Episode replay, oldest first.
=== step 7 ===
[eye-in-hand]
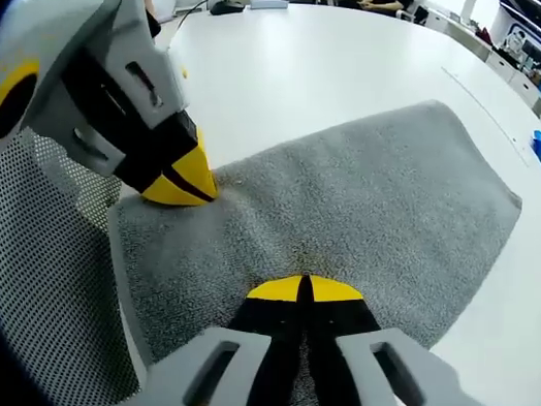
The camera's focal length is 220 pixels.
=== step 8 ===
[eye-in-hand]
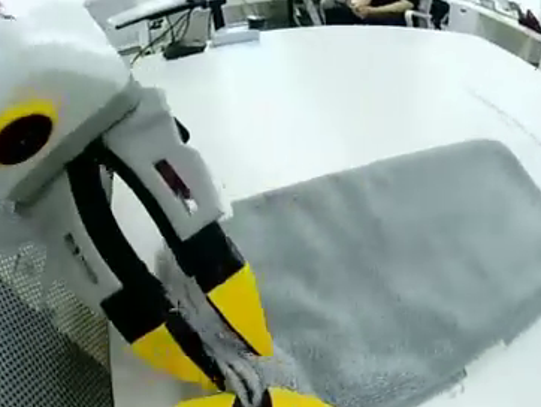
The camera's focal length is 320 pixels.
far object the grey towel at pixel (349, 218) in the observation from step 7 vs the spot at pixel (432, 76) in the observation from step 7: the spot at pixel (432, 76) in the observation from step 7
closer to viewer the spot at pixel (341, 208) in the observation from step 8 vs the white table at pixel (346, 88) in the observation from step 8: the spot at pixel (341, 208) in the observation from step 8
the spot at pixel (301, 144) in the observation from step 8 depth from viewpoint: 32 centimeters
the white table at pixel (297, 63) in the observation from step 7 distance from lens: 25 centimeters
